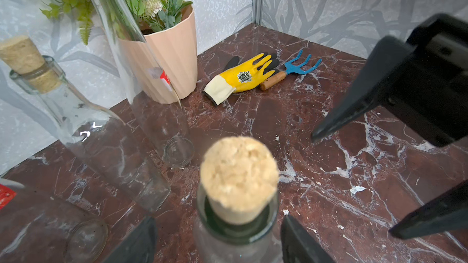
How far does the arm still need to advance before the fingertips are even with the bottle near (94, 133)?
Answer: 9.1 cm
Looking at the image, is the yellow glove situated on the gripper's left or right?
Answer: right
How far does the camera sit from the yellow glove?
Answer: 49.3 cm
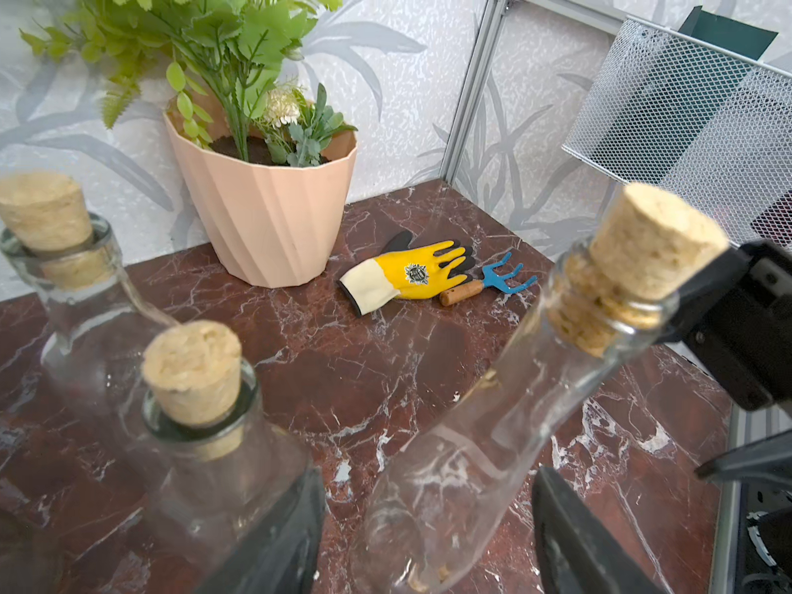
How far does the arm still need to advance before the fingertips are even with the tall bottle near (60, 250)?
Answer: 5.1 cm
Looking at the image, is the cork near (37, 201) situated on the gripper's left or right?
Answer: left
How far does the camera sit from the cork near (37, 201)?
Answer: 10.9 cm
